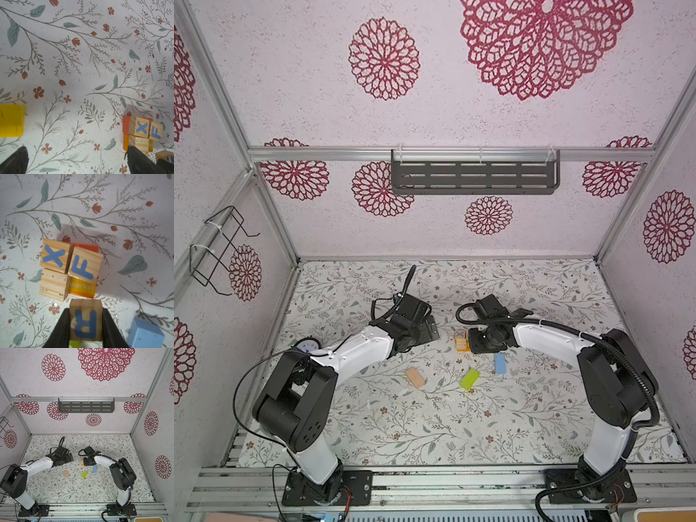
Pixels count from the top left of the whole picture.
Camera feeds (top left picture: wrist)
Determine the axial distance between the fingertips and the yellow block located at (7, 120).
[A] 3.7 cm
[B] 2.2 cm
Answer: A
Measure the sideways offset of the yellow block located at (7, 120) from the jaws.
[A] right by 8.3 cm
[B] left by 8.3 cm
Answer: B
